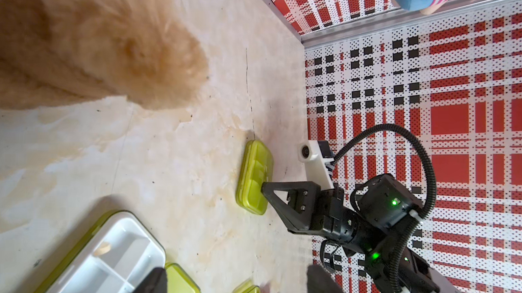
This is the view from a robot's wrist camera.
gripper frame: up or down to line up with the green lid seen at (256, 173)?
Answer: For pointing at the green lid seen at (256, 173), the required vertical shift in gripper coordinates is down.
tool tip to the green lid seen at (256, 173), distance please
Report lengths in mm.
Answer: The green lid seen at (256, 173) is located 237 millimeters from the end effector's fingertips.
